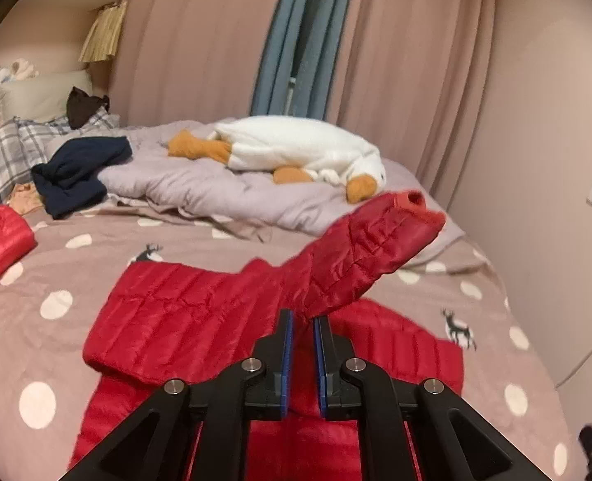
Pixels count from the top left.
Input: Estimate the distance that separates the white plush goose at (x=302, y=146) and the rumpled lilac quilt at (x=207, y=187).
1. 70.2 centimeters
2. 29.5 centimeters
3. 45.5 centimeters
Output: 2
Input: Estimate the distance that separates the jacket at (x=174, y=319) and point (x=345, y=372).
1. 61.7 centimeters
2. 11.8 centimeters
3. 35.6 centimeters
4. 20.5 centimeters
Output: 4
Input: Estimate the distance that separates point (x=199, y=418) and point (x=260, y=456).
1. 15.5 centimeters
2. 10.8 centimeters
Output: 1
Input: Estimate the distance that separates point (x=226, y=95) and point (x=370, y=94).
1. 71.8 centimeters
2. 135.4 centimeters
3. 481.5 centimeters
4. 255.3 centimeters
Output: 1
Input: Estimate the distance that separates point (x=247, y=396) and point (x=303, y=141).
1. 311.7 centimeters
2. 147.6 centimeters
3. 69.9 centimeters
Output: 3
